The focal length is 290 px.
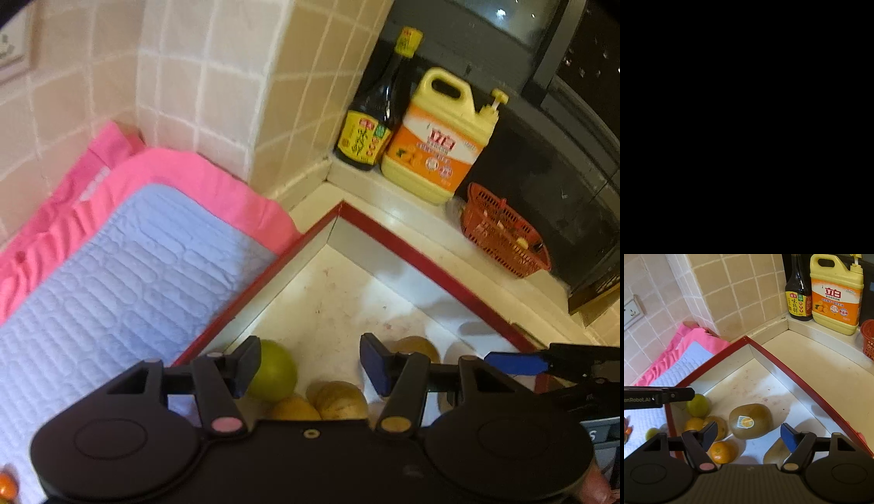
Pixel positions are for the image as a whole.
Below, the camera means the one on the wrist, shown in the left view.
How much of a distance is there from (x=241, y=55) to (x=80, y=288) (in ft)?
0.874

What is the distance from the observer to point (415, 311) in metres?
0.308

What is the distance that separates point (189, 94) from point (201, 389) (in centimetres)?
29.2

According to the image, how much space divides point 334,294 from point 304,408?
5.14 inches

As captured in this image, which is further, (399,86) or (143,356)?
(399,86)

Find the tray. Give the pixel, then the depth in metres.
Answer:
(426,267), 0.272 metres

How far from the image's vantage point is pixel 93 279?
0.750ft

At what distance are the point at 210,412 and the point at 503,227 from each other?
0.601m

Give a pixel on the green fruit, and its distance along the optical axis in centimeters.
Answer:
[271,369], 19.7 centimeters

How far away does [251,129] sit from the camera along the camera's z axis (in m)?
0.245

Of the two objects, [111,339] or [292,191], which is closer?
[111,339]

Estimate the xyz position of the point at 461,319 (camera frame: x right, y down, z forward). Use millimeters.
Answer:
(165, 52, 282)

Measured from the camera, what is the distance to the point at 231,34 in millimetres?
184

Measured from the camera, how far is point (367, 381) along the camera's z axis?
0.817 feet

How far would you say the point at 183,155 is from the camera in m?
0.267

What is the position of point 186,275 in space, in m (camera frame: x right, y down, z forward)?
(-0.123, 0.003, 0.265)

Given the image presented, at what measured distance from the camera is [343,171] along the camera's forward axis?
487mm

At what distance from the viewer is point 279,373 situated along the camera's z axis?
19.9 centimetres

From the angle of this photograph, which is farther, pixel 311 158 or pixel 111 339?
pixel 311 158
